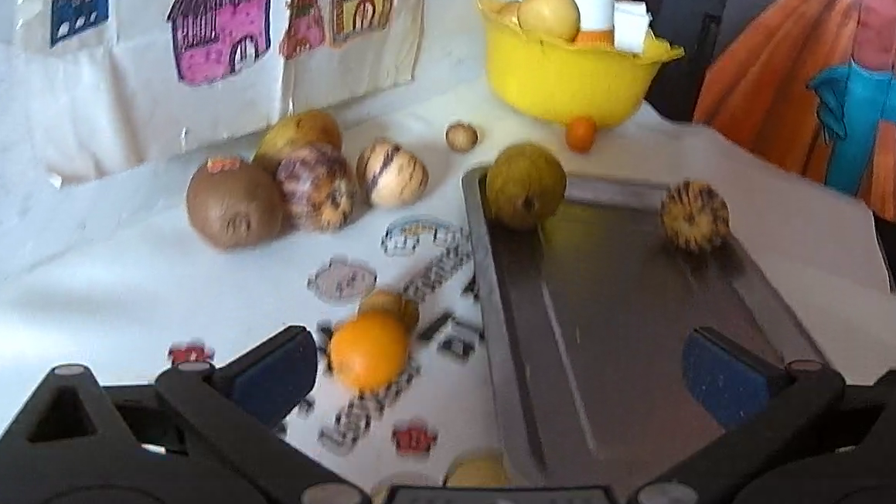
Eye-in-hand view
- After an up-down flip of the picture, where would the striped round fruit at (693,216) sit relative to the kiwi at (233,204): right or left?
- right
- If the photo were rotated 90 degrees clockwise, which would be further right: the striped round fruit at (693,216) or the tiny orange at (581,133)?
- the tiny orange
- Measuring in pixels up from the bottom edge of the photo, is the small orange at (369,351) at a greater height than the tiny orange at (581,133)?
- no
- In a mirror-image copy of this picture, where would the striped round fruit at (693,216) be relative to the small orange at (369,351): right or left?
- left
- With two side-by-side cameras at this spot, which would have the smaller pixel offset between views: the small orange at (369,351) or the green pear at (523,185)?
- the green pear
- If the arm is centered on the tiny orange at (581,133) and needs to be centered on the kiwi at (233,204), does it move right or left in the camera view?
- left
